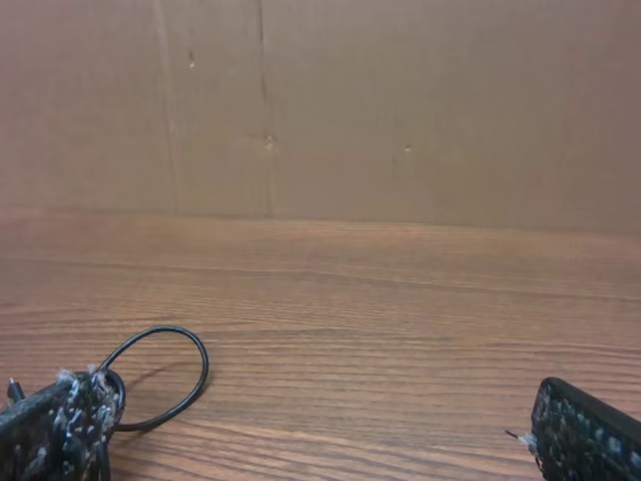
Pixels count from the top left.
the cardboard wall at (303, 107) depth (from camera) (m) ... 0.58
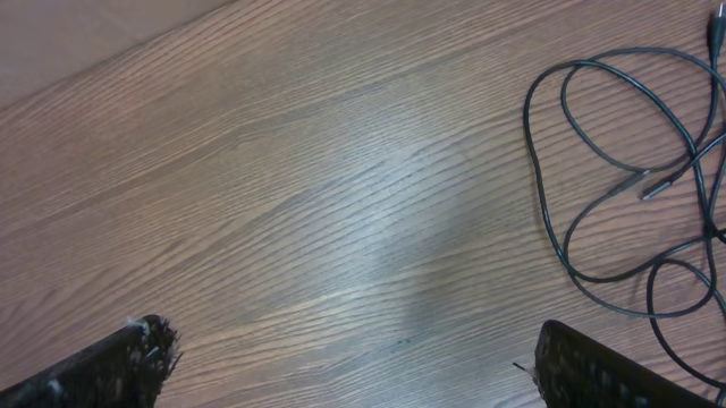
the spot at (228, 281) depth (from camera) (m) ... 0.43
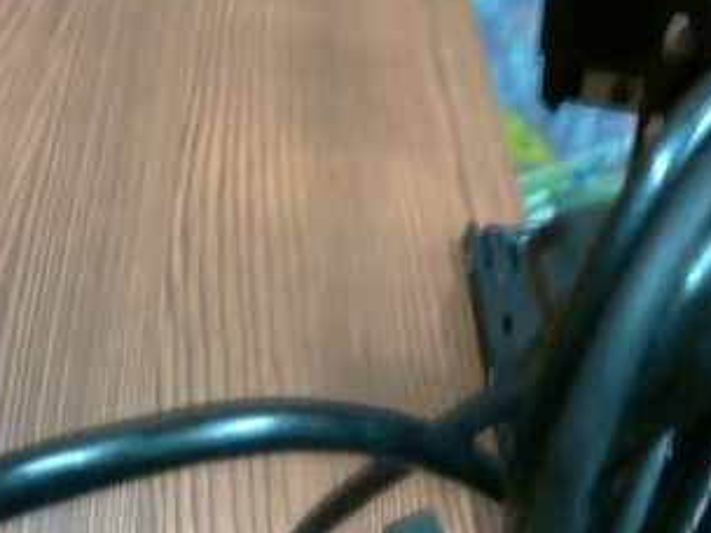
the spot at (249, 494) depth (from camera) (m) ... 0.41
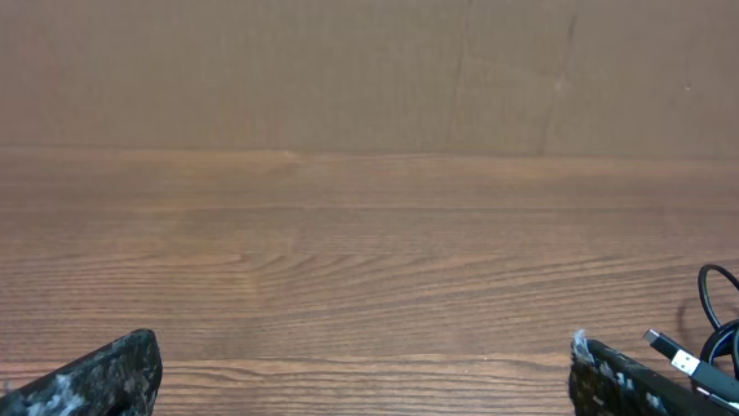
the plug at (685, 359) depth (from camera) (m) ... 0.27
